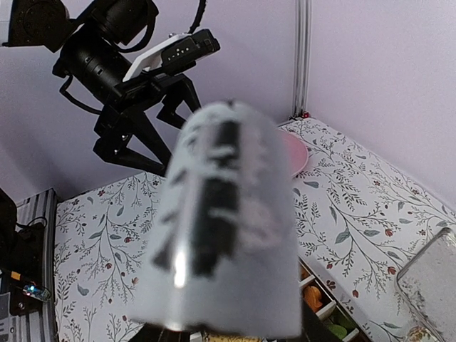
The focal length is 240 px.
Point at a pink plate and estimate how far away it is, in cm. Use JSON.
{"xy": [298, 156], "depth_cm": 49.7}
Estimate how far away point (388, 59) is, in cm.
40.6
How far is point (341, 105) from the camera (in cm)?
58.0
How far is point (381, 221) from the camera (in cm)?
35.9
